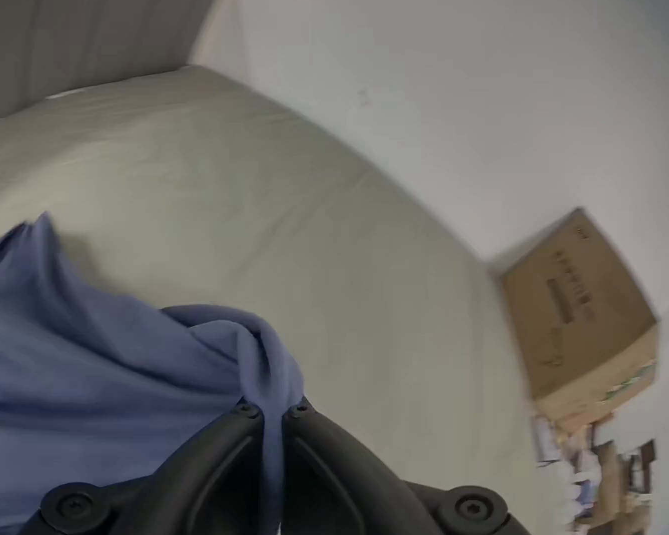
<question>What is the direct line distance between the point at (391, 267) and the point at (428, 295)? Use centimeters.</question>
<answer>11.3 cm</answer>
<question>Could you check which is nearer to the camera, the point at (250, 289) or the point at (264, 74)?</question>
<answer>The point at (250, 289)</answer>
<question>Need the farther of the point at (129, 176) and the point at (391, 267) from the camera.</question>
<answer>The point at (391, 267)</answer>
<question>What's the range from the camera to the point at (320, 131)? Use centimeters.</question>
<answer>88.2 cm</answer>
